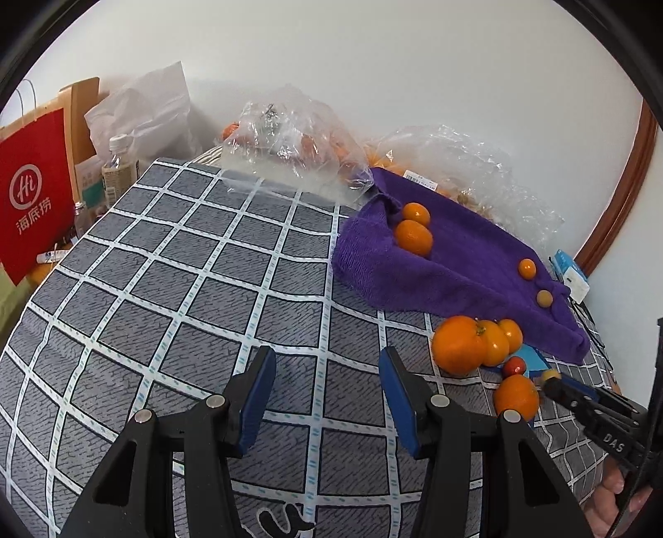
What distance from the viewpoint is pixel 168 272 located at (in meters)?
0.142

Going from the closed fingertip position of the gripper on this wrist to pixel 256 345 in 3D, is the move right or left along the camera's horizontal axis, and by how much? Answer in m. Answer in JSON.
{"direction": "left", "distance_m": 0.038}

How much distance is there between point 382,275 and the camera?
161 millimetres

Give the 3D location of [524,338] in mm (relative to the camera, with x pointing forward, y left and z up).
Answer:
(202, -204, -53)

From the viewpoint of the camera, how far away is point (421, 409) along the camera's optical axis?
0.231 ft

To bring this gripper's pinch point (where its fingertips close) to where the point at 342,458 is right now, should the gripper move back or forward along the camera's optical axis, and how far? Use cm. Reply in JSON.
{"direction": "back", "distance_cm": 3.0}

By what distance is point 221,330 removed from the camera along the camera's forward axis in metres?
0.131

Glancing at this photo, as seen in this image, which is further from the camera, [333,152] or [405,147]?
[405,147]

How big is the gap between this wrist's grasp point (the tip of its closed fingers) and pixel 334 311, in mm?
38

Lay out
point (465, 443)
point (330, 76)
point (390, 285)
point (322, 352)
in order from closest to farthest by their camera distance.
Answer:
point (465, 443), point (322, 352), point (390, 285), point (330, 76)

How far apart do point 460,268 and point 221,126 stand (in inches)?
19.93

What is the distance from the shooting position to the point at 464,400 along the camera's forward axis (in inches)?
5.63

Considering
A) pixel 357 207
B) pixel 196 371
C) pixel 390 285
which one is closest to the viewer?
pixel 196 371

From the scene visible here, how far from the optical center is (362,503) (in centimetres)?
8.4

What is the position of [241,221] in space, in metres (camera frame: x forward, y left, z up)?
(0.200, 0.071, 0.055)

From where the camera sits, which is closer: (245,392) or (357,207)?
(245,392)

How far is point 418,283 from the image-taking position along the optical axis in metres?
0.170

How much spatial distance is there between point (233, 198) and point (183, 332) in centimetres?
14.3

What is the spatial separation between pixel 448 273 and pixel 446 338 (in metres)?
0.050

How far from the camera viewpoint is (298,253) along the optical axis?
195mm

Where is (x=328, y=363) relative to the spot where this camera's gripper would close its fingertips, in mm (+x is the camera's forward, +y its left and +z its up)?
(5, -1, -7)

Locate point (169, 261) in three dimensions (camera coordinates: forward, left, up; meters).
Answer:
(0.148, 0.107, 0.018)

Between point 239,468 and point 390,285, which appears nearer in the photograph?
point 239,468

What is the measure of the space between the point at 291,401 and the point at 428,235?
0.611ft

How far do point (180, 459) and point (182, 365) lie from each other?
47 millimetres

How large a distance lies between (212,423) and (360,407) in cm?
8.2

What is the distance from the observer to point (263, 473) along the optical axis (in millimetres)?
85
